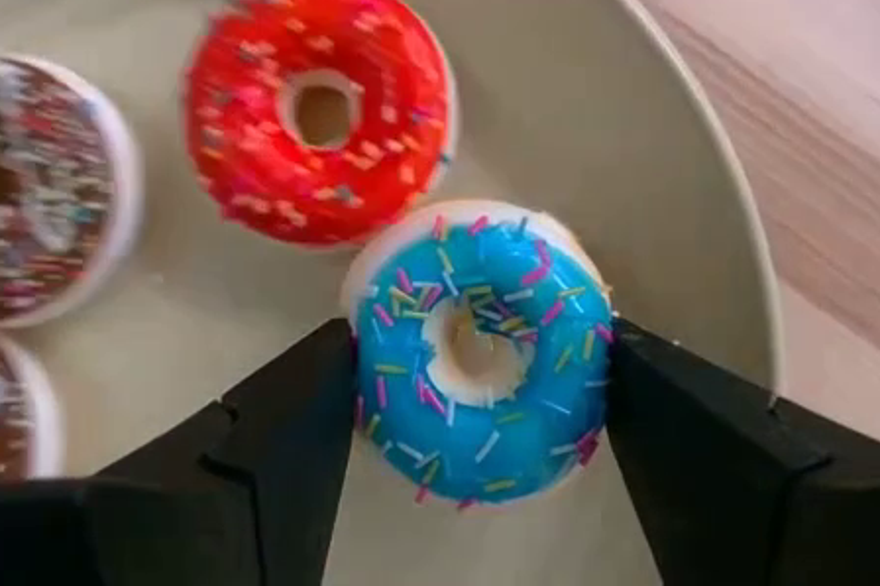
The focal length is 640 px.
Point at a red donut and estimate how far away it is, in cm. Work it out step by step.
Pixel: (323, 32)
Opposite edges: (185, 110), (456, 110)
Size in the image = 456 - 185 = 271 px
Physical size: about 4.5 cm
Distance from the camera = focal length * physical size / size in the image = 640 * 4.5 / 271 = 10.6 cm
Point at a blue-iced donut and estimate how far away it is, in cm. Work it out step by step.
Pixel: (476, 299)
Opposite edges: (465, 202), (499, 501)
Size in the image = sqrt((499 - 465)^2 + (501 - 202)^2) = 301 px
Physical size: about 4.3 cm
Distance from the camera = focal length * physical size / size in the image = 640 * 4.3 / 301 = 9.1 cm
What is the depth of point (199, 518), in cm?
4.8
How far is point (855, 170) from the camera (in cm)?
12.4
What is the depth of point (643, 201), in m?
0.115
